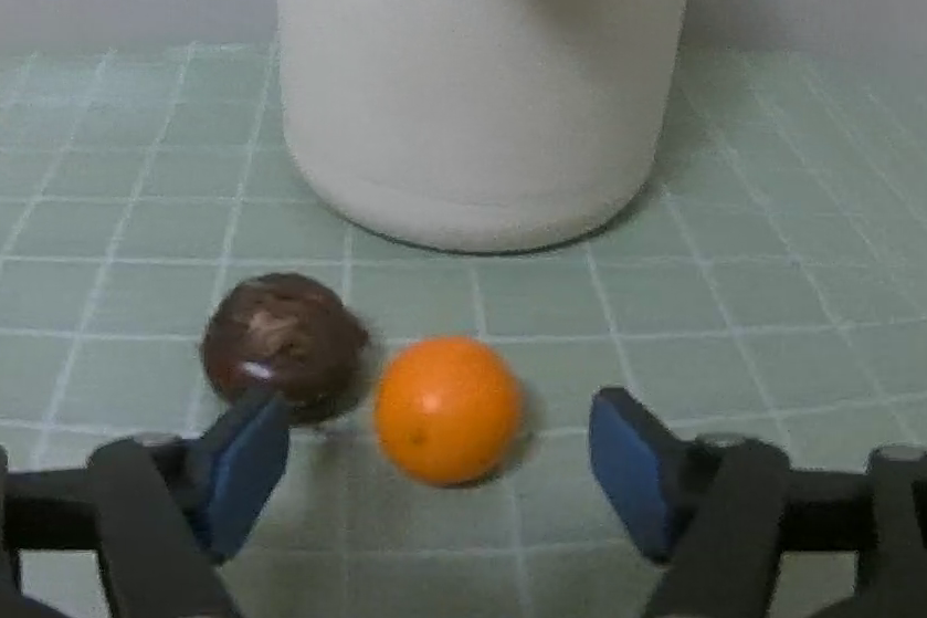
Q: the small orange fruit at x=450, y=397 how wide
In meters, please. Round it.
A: 0.03 m
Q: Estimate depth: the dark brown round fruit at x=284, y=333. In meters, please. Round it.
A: 0.18 m
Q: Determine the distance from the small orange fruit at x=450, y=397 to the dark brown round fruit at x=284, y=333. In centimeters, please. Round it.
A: 4 cm
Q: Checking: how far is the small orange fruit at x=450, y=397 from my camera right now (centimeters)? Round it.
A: 16 cm
